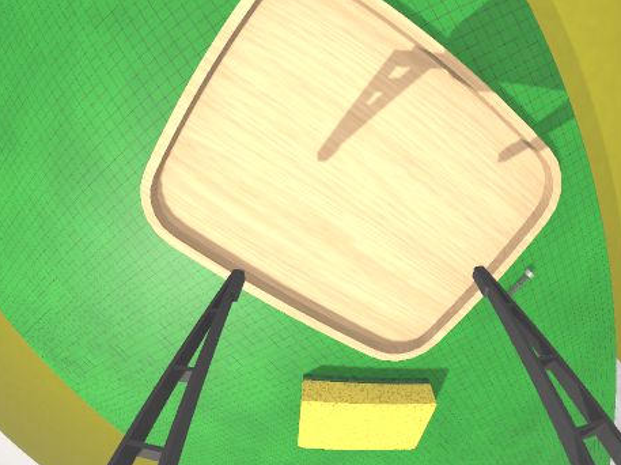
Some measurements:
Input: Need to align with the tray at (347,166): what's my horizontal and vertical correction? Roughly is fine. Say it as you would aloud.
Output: Left zero inches and up one inch.
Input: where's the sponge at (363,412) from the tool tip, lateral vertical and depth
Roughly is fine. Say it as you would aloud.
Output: Right zero inches, down six inches and forward one inch.
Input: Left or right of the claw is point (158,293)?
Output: Left.
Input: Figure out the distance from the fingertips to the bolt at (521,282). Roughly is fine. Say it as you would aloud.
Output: Six inches.
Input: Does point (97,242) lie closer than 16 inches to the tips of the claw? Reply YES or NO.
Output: YES.
